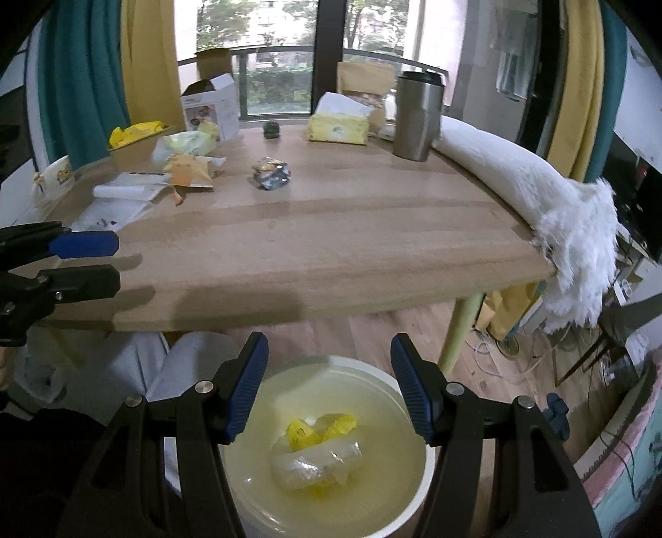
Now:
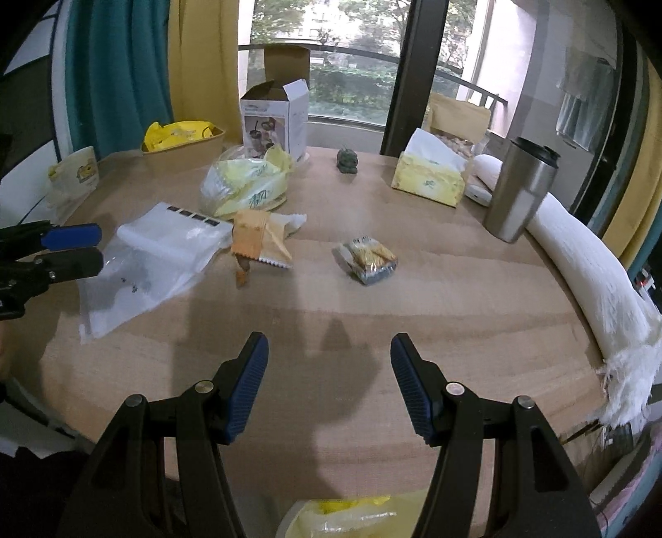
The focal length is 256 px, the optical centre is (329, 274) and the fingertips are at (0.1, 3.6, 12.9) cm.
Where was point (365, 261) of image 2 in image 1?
[262, 169]
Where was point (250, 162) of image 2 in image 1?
[187, 134]
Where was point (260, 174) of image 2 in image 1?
[194, 140]
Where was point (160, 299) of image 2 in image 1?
[122, 225]
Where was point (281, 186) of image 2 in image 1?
[209, 145]
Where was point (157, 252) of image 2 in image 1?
[118, 194]
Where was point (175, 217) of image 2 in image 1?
[134, 176]
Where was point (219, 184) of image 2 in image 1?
[165, 150]
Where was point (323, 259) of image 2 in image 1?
[240, 183]
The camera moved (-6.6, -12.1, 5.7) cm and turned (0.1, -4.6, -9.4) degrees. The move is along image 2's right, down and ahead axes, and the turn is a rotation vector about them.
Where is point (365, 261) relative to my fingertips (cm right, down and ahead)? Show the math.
Match in image 1: (262, 169)
Lens distortion: too large to triangulate
Depth ≈ 22.1 cm
Right of the camera = (x − centre x) × depth / focal length = (365 − 329) × 22.1 / 256 = 3.1 cm
Down from the camera = (y − centre y) × depth / focal length = (261 − 274) × 22.1 / 256 = -1.1 cm
Offset = (right, down, depth) − fingertips = (3.1, -1.1, 22.1) − (0.1, 3.6, 12.9) = (3.0, -4.7, 9.2) cm
Would the fingertips close on that exact spot? no
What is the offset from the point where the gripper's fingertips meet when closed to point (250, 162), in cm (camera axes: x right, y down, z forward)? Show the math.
Match in image 1: (187, 134)
Lens distortion: too large to triangulate
Depth ≈ 27.3 cm
Right of the camera ≈ -9.4 cm
Down from the camera ≈ -13.2 cm
Offset = (right, down, depth) − fingertips = (-9.4, -13.2, 27.3) − (0.1, 3.6, 12.9) = (-9.5, -16.8, 14.4) cm
Would the fingertips close on that exact spot? no
